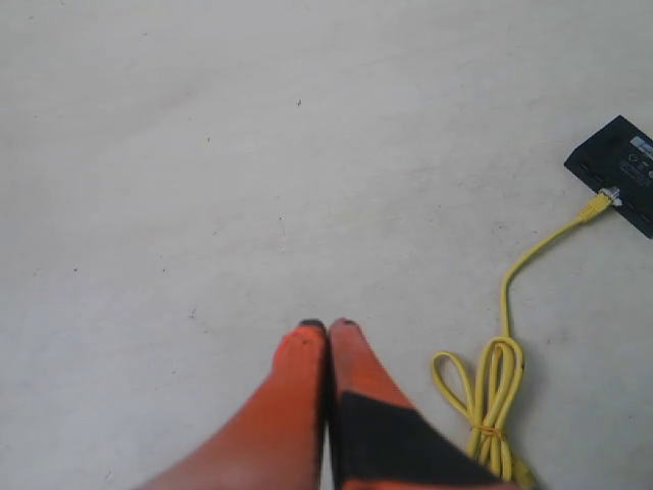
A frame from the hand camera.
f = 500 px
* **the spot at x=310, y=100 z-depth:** 43.9 cm
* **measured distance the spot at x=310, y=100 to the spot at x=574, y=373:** 29.1 cm
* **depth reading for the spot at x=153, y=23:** 48.1 cm
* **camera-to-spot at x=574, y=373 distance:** 33.5 cm
